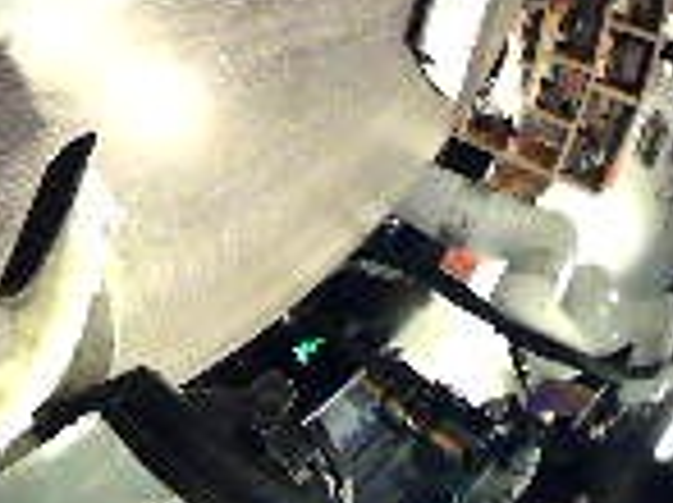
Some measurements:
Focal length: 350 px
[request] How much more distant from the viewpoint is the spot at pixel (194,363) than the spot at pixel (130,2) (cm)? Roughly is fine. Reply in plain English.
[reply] The offset in depth of the spot at pixel (194,363) relative to the spot at pixel (130,2) is 19 centimeters.
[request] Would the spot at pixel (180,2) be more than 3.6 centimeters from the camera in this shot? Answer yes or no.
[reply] Yes
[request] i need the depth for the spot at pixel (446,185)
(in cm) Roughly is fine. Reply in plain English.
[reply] The range from the camera to the spot at pixel (446,185) is 52 centimeters.
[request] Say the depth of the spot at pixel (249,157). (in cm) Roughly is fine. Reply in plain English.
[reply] The spot at pixel (249,157) has a depth from the camera of 14 centimeters.
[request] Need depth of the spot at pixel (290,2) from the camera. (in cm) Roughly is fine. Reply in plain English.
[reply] Relative to the camera, the spot at pixel (290,2) sits at a depth of 11 centimeters.
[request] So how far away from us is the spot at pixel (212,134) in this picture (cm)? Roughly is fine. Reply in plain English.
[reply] The camera sees the spot at pixel (212,134) at a depth of 12 centimeters.
